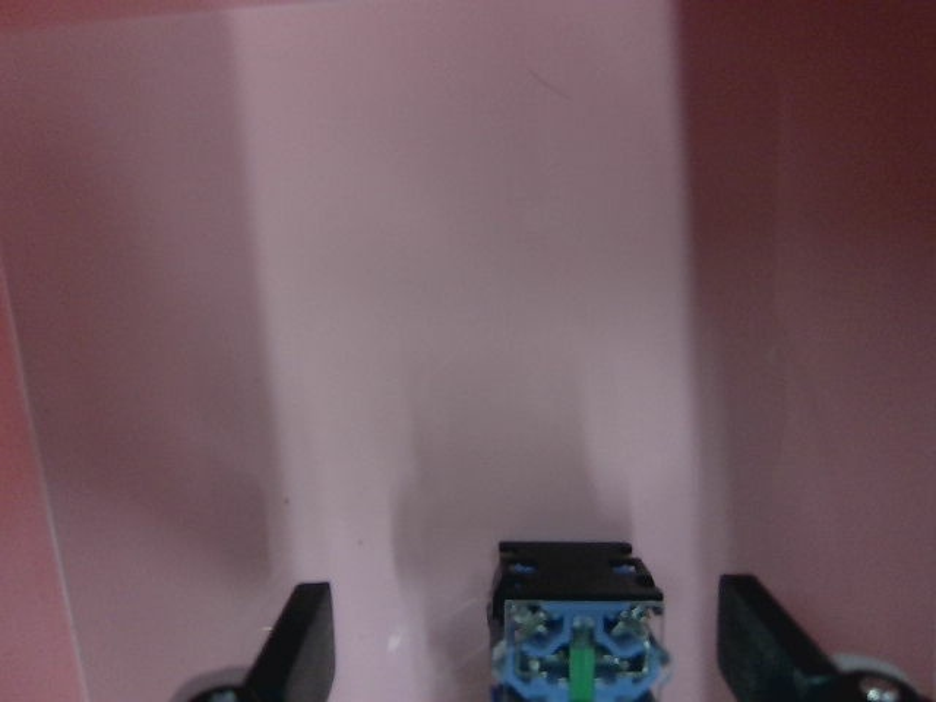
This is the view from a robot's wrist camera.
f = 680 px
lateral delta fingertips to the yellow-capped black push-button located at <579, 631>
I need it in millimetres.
Roughly 10 mm to the right for the yellow-capped black push-button located at <579, 631>.

